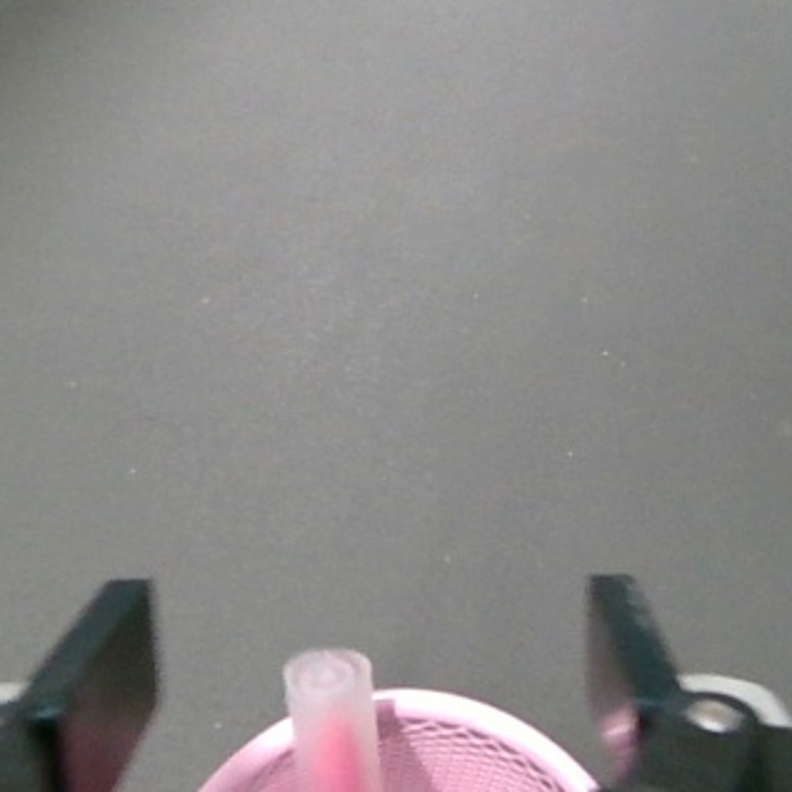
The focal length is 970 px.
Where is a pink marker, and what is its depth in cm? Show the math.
Pixel: (333, 760)
Opposite edges: (296, 769), (378, 759)
Apparent span = sqrt((378 - 296)^2 + (769 - 759)^2) = 83 px
Physical span ≈ 1.5 cm
Distance = focal length * physical span / apparent span = 970 * 1.5 / 83 = 17.5 cm
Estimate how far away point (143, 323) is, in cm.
36.8
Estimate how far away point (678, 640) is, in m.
0.296
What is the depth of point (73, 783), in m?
0.120
